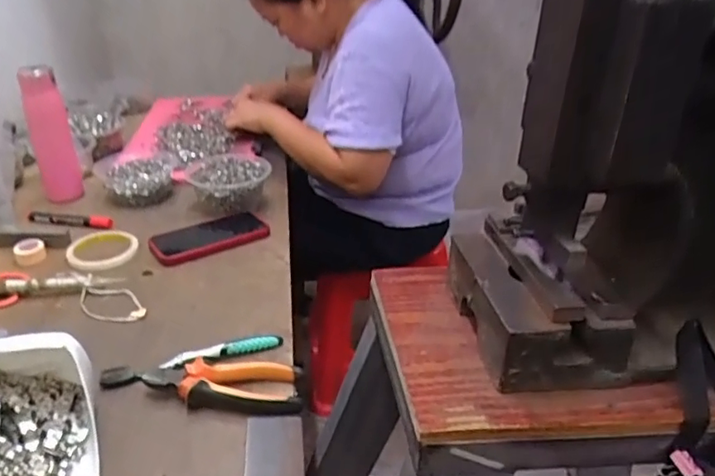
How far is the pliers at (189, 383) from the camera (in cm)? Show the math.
Edges: (100, 382), (297, 393)
Real span across the view: about 19.2 cm
Span in pixels = sqrt((297 - 100)^2 + (393 - 382)^2) = 197 px
Focal length: about 560 px
Depth = focal length * real span / span in pixels = 560 * 19.2 / 197 = 54.6 cm
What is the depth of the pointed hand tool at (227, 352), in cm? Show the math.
Edges: (160, 364), (283, 339)
Real span across the view: about 13.2 cm
Span in pixels = sqrt((283 - 160)^2 + (364 - 339)^2) = 126 px
Depth = focal length * real span / span in pixels = 560 * 13.2 / 126 = 58.7 cm
